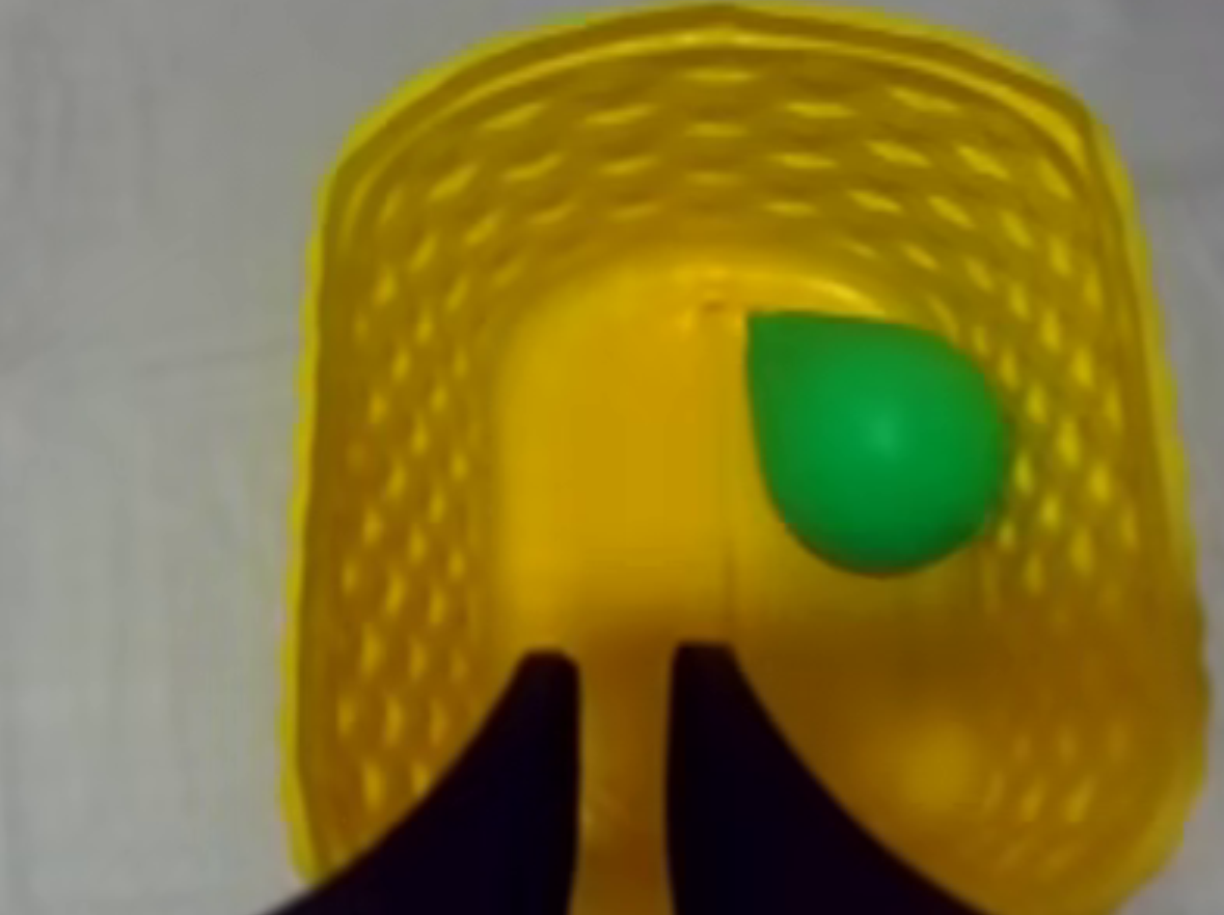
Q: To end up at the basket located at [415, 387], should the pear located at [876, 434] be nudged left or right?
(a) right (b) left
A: b
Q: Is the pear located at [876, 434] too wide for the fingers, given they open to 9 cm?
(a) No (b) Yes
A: a
